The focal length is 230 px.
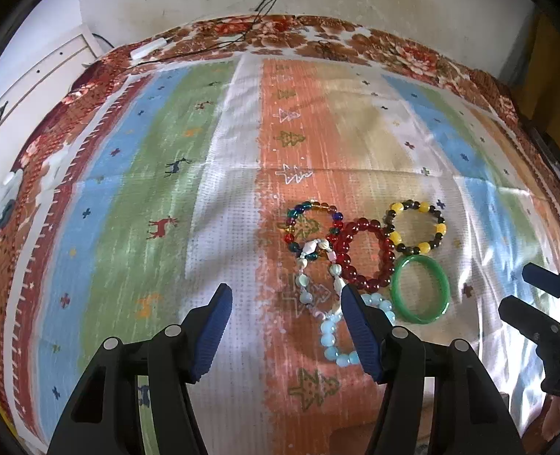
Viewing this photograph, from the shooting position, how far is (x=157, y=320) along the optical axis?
0.16 metres

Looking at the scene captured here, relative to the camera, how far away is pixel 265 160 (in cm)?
26.3

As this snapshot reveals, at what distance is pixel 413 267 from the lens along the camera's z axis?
20.0cm

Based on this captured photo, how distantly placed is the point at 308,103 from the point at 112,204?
0.33 metres

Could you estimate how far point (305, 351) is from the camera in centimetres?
15.9

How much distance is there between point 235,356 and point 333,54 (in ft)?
2.44

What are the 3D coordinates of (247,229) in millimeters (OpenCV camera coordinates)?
(-30, 2, 212)

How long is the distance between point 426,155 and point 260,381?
0.37 m

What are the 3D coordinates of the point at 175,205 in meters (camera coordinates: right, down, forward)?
(-0.112, -0.024, 0.222)

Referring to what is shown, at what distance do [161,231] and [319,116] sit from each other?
277 millimetres

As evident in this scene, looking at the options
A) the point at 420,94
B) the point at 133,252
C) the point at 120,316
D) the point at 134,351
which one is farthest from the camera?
the point at 420,94

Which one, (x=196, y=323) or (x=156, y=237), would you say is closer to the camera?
(x=196, y=323)

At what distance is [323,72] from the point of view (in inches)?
16.55

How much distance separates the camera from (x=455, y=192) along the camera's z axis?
252mm

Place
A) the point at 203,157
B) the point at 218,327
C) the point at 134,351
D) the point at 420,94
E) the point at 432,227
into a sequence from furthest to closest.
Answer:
the point at 420,94 → the point at 203,157 → the point at 432,227 → the point at 218,327 → the point at 134,351

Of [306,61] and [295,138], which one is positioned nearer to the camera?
[295,138]

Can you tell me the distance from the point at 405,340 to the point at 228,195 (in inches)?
8.20

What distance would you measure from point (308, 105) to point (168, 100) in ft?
0.87

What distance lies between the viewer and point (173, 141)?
0.910 ft

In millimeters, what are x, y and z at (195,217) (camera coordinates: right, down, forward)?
(-85, -10, 215)

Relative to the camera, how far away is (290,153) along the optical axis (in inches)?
10.69

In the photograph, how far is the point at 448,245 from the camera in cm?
21.1

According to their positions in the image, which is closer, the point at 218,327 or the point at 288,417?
the point at 218,327
